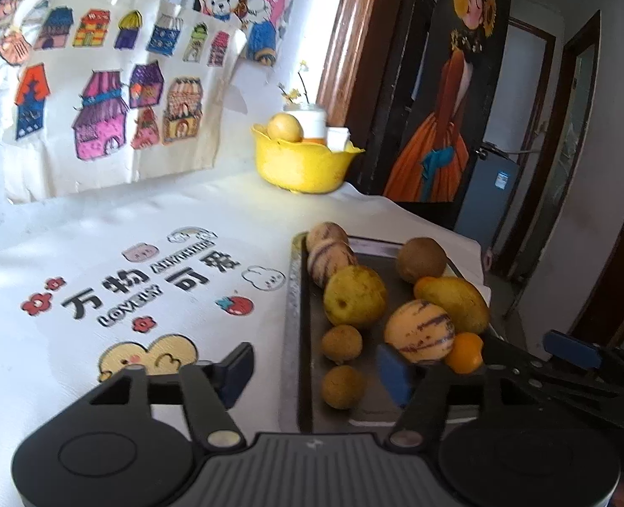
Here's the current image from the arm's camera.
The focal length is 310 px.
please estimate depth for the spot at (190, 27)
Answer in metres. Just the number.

0.329

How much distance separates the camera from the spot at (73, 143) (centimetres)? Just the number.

26.4

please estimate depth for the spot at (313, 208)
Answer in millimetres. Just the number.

504

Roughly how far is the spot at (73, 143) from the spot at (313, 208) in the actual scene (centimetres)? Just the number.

37.2

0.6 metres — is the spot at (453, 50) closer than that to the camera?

no

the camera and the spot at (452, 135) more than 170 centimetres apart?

no

